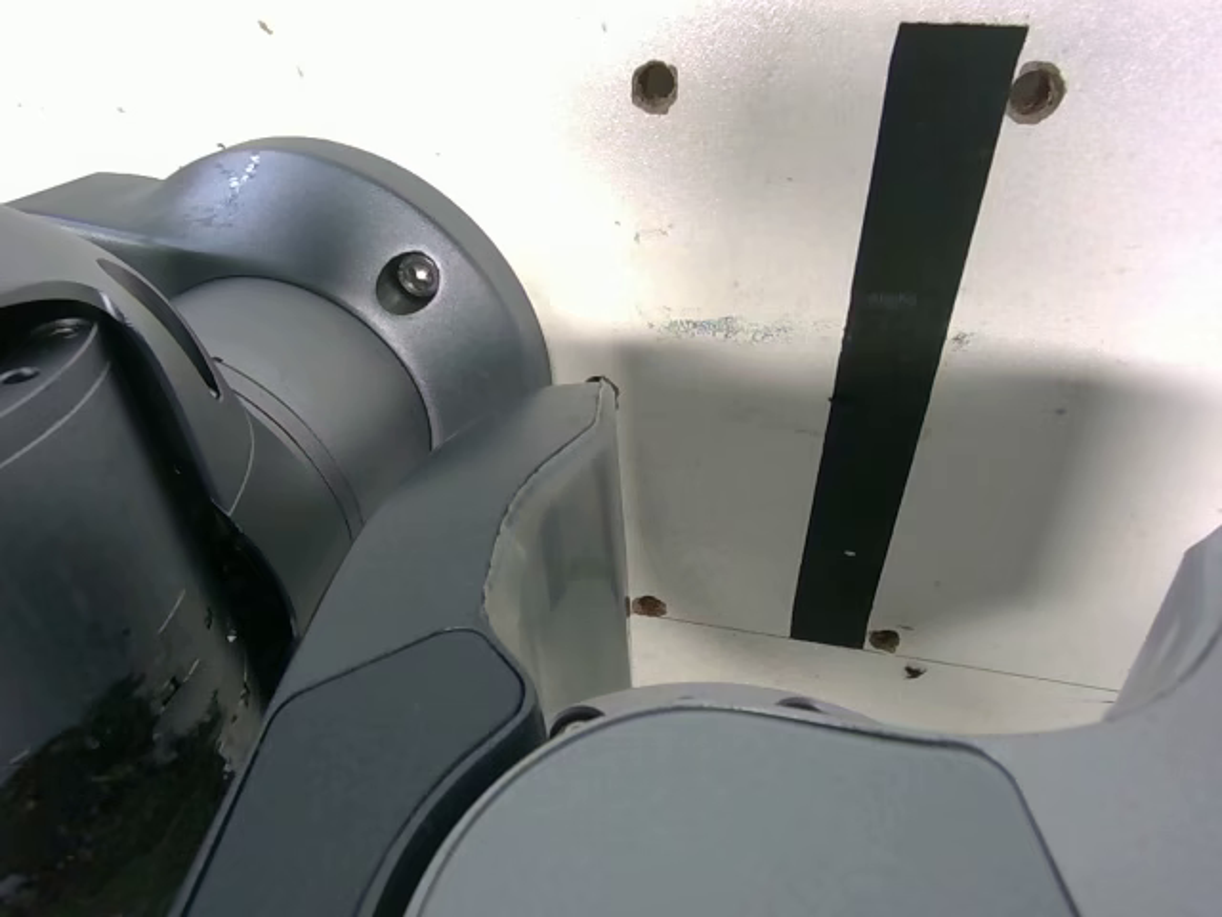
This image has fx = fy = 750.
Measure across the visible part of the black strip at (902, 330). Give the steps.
Real size ≈ 2.0 cm
Opposite edges: (848, 316), (942, 341)
Apparent size = sqrt((942 - 848)^2 + (341 - 316)^2) = 97 px
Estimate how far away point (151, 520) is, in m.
0.10
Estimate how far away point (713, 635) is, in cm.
21.5
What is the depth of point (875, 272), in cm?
14.6
